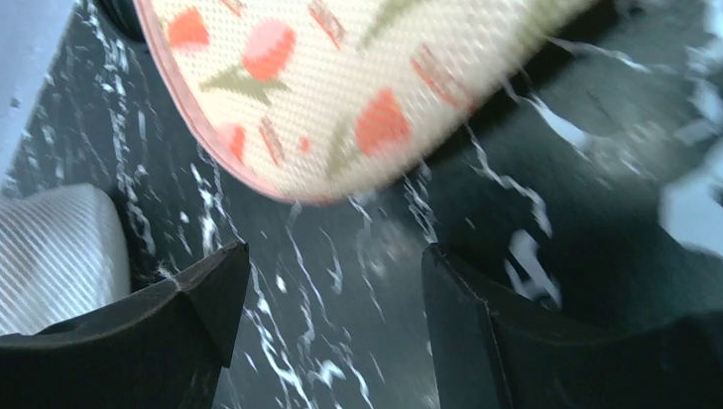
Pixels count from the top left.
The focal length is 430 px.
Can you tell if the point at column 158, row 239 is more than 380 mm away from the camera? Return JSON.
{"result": false}
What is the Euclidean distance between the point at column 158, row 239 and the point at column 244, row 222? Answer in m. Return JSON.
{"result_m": 0.102}
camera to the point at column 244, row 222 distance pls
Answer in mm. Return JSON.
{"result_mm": 228}
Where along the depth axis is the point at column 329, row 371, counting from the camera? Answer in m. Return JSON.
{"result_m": 0.202}
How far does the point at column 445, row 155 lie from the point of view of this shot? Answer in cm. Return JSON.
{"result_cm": 15.0}
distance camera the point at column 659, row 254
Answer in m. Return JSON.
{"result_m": 0.115}
